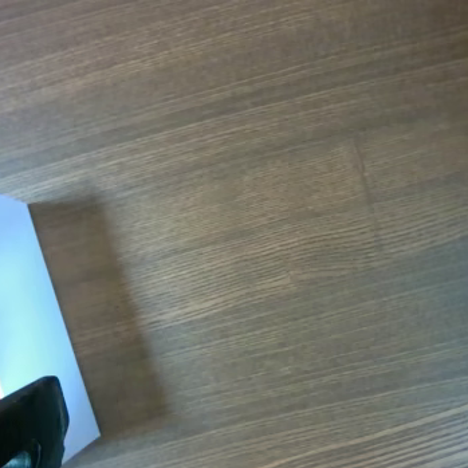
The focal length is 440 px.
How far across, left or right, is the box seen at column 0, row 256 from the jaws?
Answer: Left 18.8 centimeters
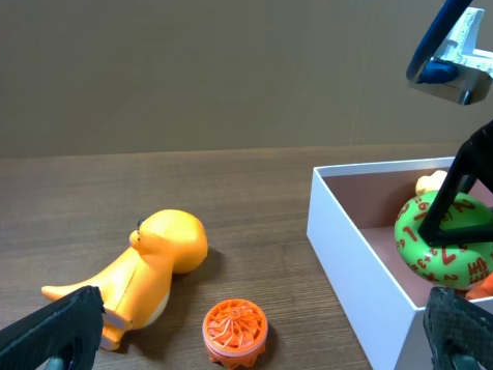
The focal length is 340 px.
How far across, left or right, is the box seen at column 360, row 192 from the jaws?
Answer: Right 10.9 centimeters
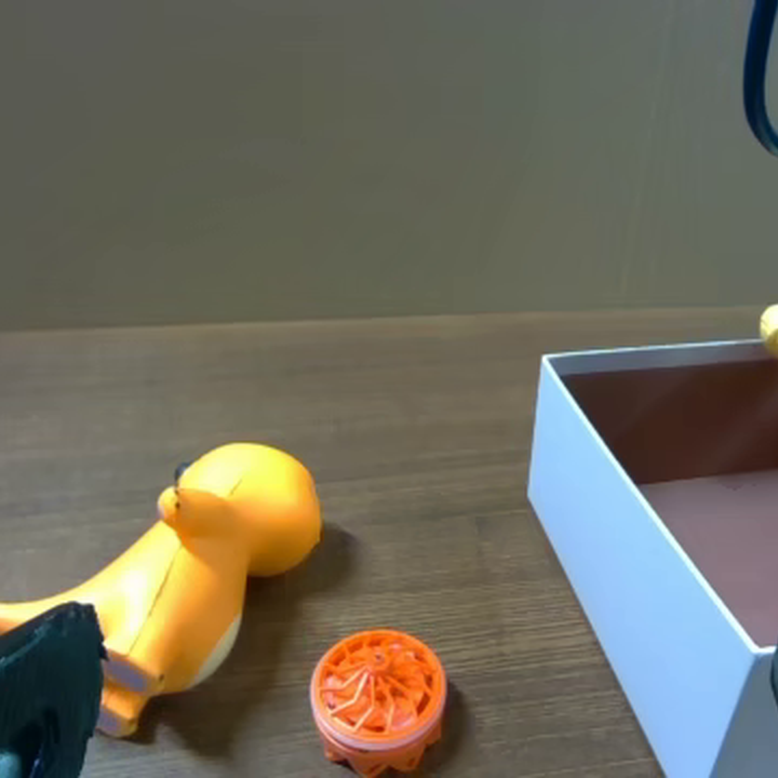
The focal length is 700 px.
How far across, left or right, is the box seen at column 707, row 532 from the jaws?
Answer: Right 14.5 centimeters
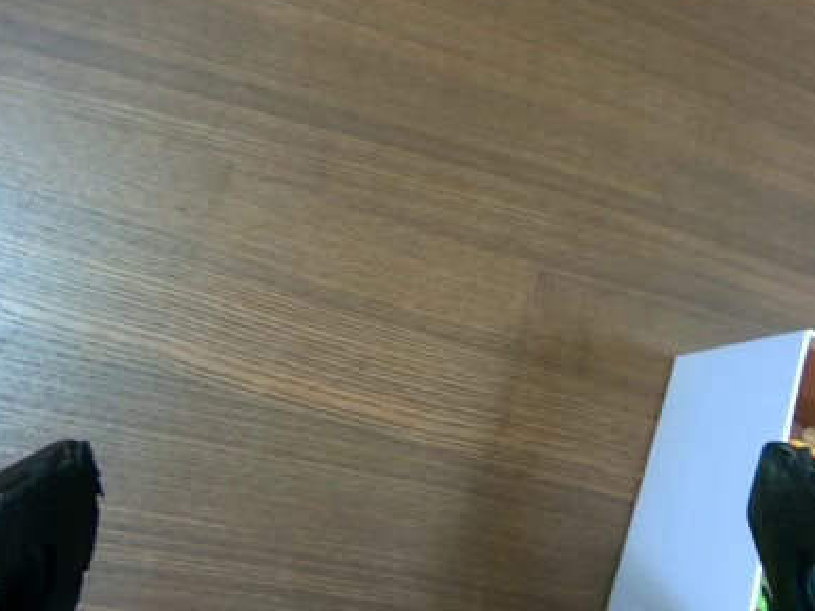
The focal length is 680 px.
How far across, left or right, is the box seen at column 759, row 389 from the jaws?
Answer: Right 14.3 centimeters
